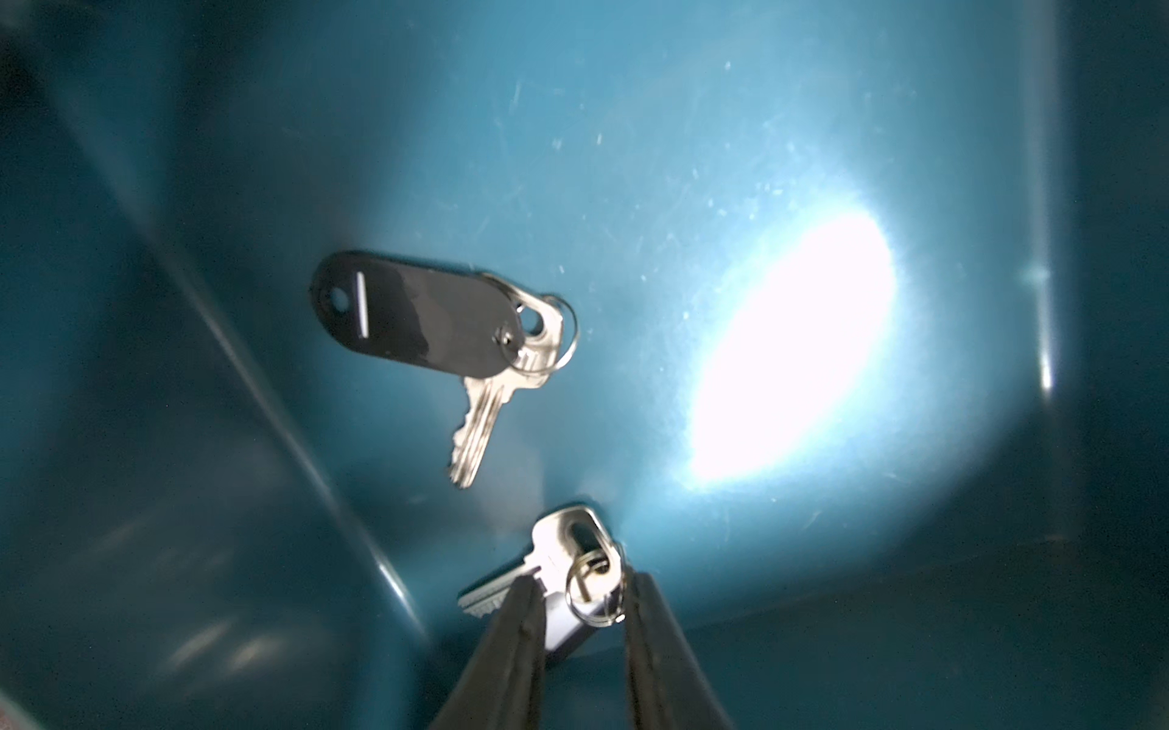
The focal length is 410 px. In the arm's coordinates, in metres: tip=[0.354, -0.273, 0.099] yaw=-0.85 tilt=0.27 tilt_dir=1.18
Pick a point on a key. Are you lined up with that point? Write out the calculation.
Key: at (558, 549)
Where the gripper would land: (588, 552)
Error right in the image ≈ -0.009 m
Error up in the image ≈ 0.001 m
Image right, in the arm's axes = (cos(yaw), sin(yaw)) = (cos(-0.85), sin(-0.85)) = (0.660, -0.751)
Image up, in the arm's axes = (-sin(yaw), cos(yaw)) = (0.751, 0.660)
Move = error right * image right + error up * image up = -0.009 * (0.660, -0.751) + 0.001 * (0.751, 0.660) = (-0.005, 0.007) m
Target = tip + move = (0.354, -0.273) + (-0.005, 0.007) = (0.349, -0.266) m
Length of the move = sqrt((-0.005)^2 + 0.007^2) = 0.009 m
Lined up (within 0.02 m)? 0.009 < 0.02, so yes
